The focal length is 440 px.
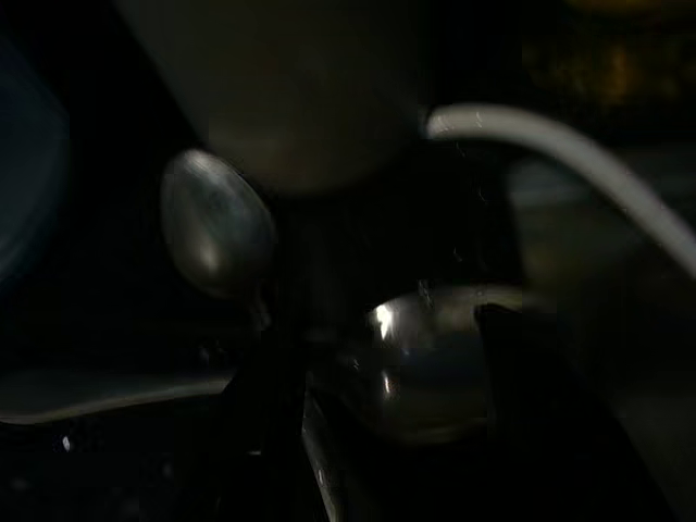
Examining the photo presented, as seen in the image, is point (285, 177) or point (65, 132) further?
point (65, 132)

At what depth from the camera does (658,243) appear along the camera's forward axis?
18.8 centimetres

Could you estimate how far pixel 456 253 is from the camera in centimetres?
16.0

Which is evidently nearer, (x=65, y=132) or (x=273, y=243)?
(x=273, y=243)

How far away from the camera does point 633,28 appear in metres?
0.191

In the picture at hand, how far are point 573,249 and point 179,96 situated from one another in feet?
0.560

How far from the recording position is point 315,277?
0.526 feet

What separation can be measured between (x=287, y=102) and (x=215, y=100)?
0.026 meters

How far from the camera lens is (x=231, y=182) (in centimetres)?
17.6

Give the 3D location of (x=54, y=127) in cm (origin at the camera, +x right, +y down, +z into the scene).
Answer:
(-15.1, -6.6, 22.5)

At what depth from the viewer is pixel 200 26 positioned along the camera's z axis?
13.5 centimetres

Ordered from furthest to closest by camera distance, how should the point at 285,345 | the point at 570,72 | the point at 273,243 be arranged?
the point at 570,72
the point at 273,243
the point at 285,345

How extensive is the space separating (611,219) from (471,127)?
7.2cm

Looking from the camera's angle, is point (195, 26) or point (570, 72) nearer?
point (195, 26)

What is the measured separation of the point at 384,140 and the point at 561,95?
9.3cm

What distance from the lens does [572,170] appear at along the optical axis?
191 millimetres

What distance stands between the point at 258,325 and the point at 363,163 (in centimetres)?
7.8

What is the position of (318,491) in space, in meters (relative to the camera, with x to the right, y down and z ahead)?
(-0.009, 0.058, 0.111)

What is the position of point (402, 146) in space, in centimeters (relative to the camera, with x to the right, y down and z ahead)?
(2.1, -4.8, 19.1)

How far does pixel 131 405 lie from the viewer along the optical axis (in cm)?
12.9

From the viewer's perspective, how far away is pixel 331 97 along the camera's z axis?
0.516ft

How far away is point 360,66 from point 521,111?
90mm

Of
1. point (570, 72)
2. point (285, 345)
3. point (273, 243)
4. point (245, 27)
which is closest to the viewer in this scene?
point (285, 345)
